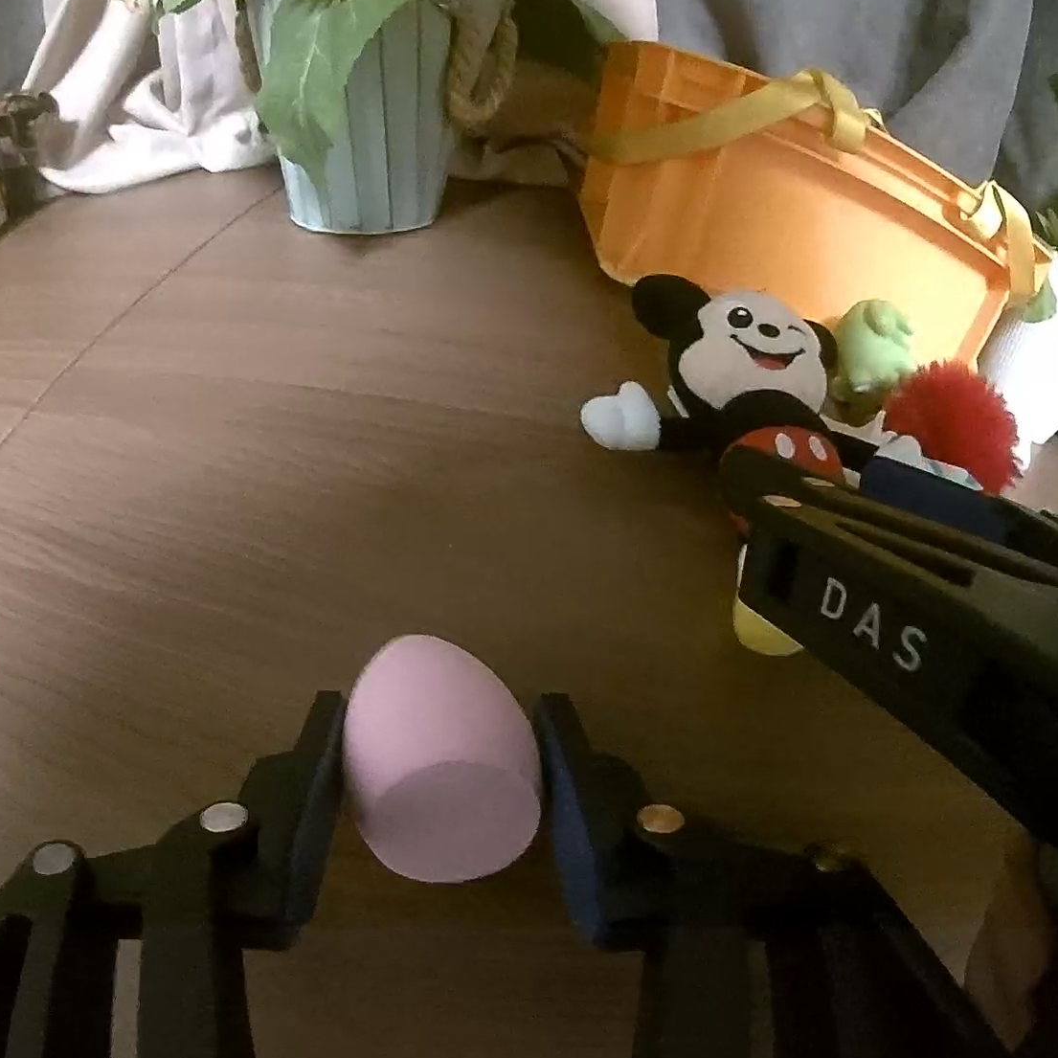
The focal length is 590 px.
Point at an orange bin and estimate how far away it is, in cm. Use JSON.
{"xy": [727, 178], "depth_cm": 22.2}
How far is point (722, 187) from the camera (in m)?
0.23
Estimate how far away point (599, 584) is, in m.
0.16
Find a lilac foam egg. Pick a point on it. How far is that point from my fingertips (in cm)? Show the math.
Where the fingertips would meet: at (440, 712), depth ~ 13.1 cm
Lilac foam egg: at (439, 753), depth ~ 9.1 cm
Forward = object depth - fingertip depth = 9.1 - 13.1 = -4.0 cm
Right of the fingertips ~ 0.0 cm
Down from the fingertips ~ -0.4 cm
Total distance = sqrt(forward**2 + right**2 + down**2) = sqrt((-4.0)**2 + 0.0**2 + (-0.4)**2) = 4.0 cm
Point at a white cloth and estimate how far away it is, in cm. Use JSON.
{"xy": [147, 108], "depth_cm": 38.6}
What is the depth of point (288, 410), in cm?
20.1
